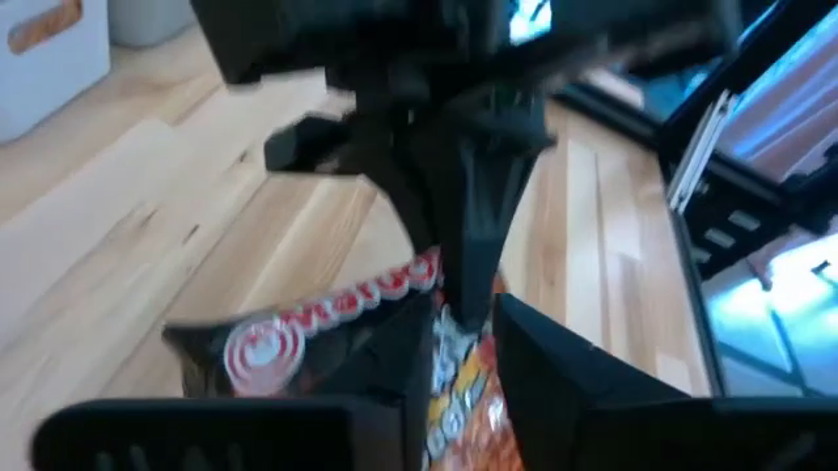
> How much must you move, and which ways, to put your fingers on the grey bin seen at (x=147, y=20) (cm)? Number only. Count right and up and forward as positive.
-22.8, 10.5, 27.1
